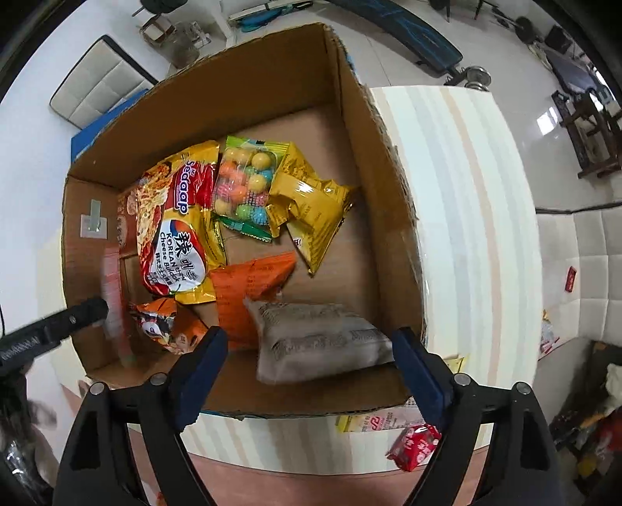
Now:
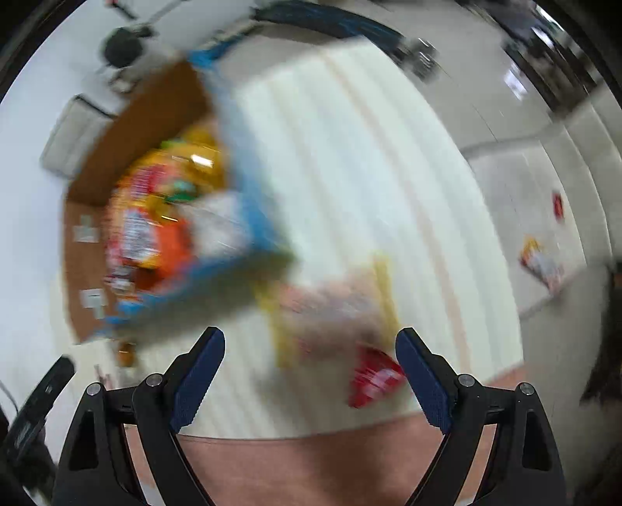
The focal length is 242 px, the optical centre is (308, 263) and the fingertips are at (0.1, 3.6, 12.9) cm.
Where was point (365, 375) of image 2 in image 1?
[416, 442]
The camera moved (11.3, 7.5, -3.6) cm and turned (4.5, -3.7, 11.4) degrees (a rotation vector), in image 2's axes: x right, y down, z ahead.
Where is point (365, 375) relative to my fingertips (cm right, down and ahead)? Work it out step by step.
Match in image 1: (416, 442)
Lens distortion: too large to triangulate
Depth by eye: about 19.7 cm
Right of the camera: about 5.1 cm
Down from the camera: about 10.1 cm
Offset = (right, down, depth) - fingertips = (5.1, 10.1, 19.7) - (0.1, 3.6, 12.9) = (5.0, 6.5, 6.8) cm
Between the fingers? no
